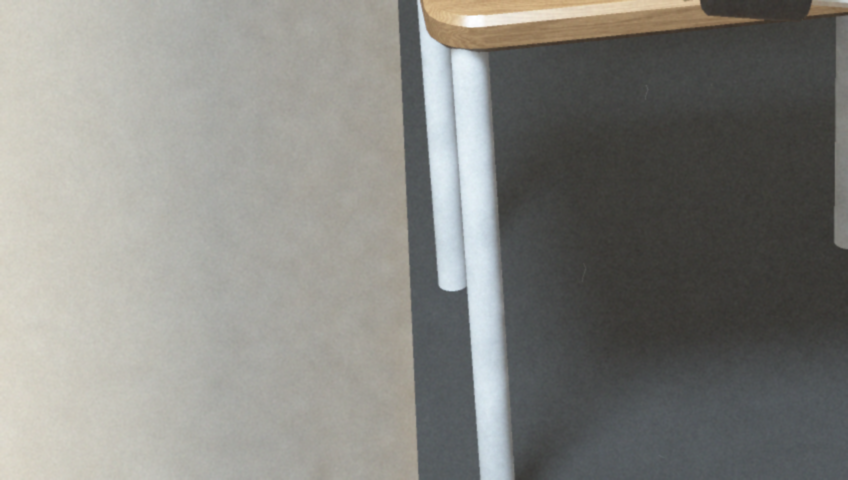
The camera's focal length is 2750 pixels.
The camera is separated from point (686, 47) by 3.0 m.
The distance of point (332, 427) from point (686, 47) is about 2.6 m.
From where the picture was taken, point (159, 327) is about 0.4 m away.
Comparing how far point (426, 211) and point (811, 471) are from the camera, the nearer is point (811, 471).
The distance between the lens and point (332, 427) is 0.4 m.
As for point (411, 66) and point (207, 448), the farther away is point (411, 66).
